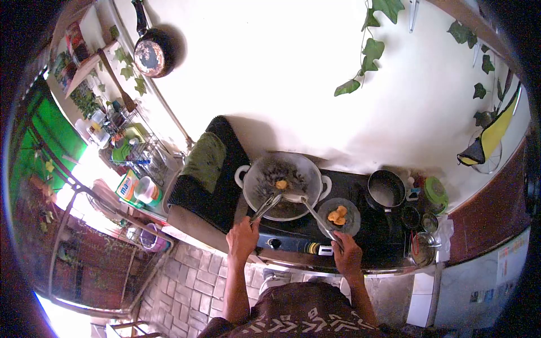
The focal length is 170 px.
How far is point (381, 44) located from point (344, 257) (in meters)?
0.545

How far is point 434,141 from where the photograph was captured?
538 millimetres

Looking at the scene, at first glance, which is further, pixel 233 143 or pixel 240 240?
pixel 233 143

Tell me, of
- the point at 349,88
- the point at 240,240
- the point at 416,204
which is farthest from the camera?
the point at 416,204

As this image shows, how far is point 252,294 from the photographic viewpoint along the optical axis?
3.928 ft

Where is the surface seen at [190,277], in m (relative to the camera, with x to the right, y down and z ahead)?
(-0.818, 1.034, 1.362)

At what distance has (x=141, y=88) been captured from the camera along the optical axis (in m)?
0.543

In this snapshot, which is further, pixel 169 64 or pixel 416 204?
pixel 416 204

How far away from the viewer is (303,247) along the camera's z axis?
2.171 feet

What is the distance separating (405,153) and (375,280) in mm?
1188

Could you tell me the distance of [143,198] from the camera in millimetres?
811

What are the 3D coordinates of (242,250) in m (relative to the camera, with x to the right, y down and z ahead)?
(-0.081, 0.205, 0.428)

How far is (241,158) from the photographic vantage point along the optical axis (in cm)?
73.5

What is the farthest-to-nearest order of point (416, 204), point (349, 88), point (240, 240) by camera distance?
1. point (416, 204)
2. point (240, 240)
3. point (349, 88)

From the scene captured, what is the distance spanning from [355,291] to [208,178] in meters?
0.615

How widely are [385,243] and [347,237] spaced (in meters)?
0.369

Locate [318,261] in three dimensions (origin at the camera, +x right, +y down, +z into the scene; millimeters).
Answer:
(210, 400, 706)

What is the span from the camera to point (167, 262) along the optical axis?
1452mm

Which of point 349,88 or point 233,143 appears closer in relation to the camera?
point 349,88

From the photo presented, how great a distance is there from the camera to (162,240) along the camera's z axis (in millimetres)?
1402

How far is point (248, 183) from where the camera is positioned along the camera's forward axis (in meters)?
0.736

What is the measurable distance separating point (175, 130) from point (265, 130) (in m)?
0.579

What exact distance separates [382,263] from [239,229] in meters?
0.793
